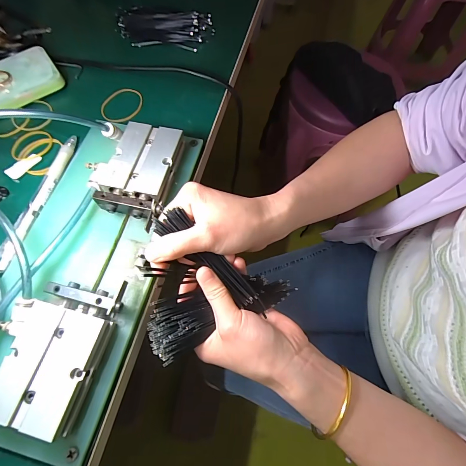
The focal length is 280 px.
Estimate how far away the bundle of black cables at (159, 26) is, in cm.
36.5
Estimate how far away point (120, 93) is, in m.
0.32
